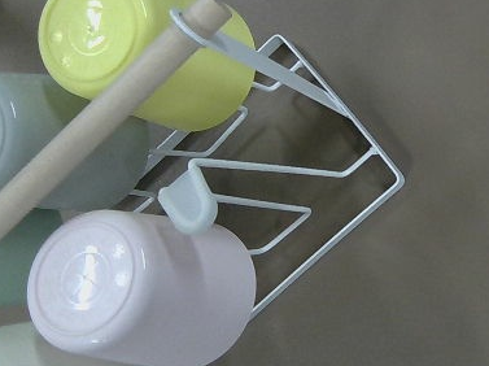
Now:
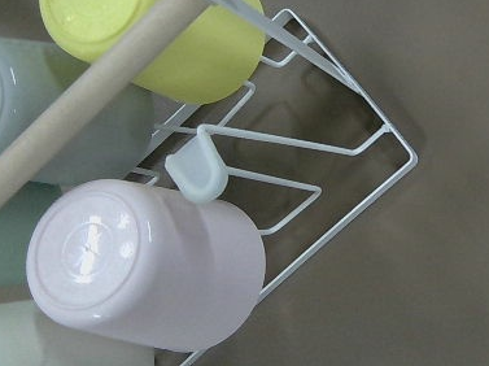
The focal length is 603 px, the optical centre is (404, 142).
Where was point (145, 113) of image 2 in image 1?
[141, 140]
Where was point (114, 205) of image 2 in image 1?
[110, 236]
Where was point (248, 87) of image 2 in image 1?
[240, 111]
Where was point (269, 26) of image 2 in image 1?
[256, 61]
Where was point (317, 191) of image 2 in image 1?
[306, 212]
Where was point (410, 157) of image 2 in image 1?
[397, 179]
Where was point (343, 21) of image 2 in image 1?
[332, 46]
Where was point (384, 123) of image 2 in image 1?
[372, 146]
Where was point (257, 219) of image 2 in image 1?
[248, 240]
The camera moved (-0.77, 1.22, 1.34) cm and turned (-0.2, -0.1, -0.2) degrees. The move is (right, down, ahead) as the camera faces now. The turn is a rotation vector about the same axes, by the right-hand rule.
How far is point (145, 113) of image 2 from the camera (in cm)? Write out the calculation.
Same point in image 1: (141, 140)
Lens distortion: small
With the camera's turn undone = (141, 140) rotated by (0.2, 0.1, 0.2) degrees = (142, 137)
Disparity in y = 137 - 113 = 24 px
Pixels from centre = 137 - 142 = -5 px
Depth = (focal length × move down - pixels from centre × move ahead) / disparity = (603 × 1.22 - (-5) × 1.34) / 24 = (735.66 - (-6.7)) / 24 = 742.36 / 24 = 30.9 cm
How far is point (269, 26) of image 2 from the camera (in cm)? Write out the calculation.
Same point in image 1: (256, 61)
Lens distortion: small
With the camera's turn undone = (256, 61) rotated by (0.2, 0.1, 0.2) degrees = (257, 58)
Disparity in y = 58 - 26 = 32 px
Pixels from centre = 58 - 142 = -84 px
Depth = (focal length × move down - pixels from centre × move ahead) / disparity = (603 × 1.22 - (-84) × 1.34) / 32 = (735.66 - (-112.56)) / 32 = 848.22 / 32 = 26.5 cm
